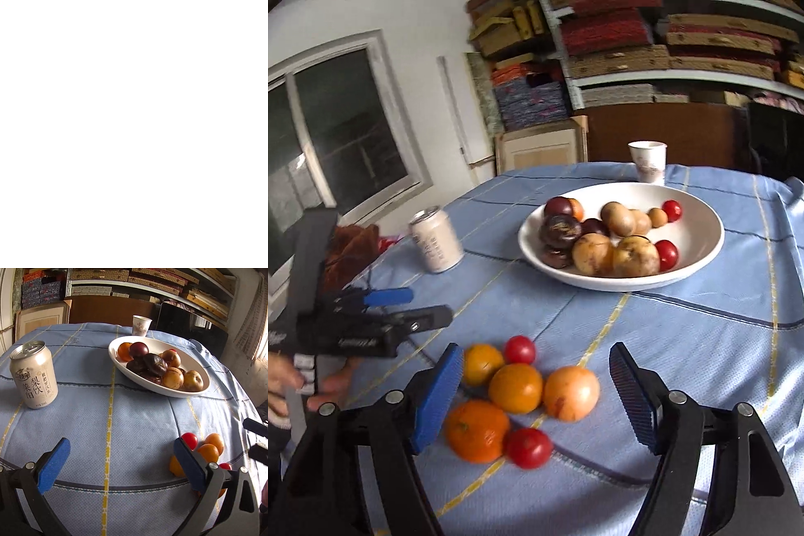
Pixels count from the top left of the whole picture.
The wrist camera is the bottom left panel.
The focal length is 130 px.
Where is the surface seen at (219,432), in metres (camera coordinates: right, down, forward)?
(0.176, 0.060, 0.211)

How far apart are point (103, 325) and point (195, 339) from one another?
1128 millimetres

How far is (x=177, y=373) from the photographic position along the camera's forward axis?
0.719 feet

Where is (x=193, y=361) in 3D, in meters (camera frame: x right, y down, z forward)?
(0.178, -0.121, 0.336)

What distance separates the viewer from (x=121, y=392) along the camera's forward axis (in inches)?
8.51

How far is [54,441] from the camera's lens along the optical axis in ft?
0.430

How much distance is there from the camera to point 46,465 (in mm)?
61

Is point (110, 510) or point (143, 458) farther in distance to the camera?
point (143, 458)

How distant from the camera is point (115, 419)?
17.7 centimetres

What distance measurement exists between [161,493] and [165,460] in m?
0.045

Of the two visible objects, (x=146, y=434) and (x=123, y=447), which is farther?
(x=146, y=434)

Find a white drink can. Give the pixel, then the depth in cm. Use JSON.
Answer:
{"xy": [33, 375], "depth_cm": 11.4}

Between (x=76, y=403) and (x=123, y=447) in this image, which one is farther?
(x=76, y=403)

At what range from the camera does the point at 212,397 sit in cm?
28.6

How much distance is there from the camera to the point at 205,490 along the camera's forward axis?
0.159 feet

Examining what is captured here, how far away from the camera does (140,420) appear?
186 mm

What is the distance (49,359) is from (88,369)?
0.113 m

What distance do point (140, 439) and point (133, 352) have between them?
0.152m
